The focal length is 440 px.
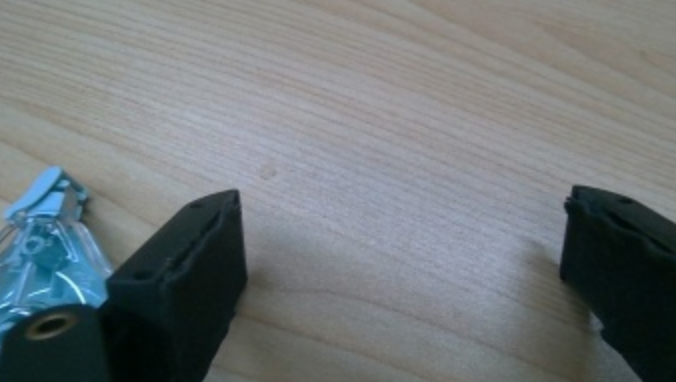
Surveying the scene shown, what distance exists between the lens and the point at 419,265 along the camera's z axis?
0.345ft

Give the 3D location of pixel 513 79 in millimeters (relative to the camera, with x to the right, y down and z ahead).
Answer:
(54, -34, 130)

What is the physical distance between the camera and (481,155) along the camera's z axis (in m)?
0.12

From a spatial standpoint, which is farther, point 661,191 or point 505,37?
point 505,37

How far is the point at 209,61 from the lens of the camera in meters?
0.14

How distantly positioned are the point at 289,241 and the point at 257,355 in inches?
1.07

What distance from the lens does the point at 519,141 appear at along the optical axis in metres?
0.12

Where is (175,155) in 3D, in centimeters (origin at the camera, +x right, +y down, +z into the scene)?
(-4.5, -1.0, 12.4)

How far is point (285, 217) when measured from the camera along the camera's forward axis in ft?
0.37

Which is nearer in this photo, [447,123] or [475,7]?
[447,123]

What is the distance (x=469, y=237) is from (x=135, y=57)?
118 mm

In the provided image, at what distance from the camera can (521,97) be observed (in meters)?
0.13

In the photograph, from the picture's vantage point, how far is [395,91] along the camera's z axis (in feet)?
0.43

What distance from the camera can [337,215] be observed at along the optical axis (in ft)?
0.37

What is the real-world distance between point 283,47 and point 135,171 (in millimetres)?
59

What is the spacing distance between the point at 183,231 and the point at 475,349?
0.218ft

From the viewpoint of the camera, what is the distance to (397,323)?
9.9 cm

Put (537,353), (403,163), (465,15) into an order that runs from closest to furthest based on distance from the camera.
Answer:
(537,353)
(403,163)
(465,15)

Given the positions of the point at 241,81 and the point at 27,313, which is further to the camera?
the point at 241,81

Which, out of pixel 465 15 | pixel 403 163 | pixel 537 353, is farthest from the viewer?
pixel 465 15

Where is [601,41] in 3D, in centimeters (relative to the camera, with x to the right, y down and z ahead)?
(8.6, -4.9, 13.5)

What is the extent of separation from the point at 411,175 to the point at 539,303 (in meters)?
0.04
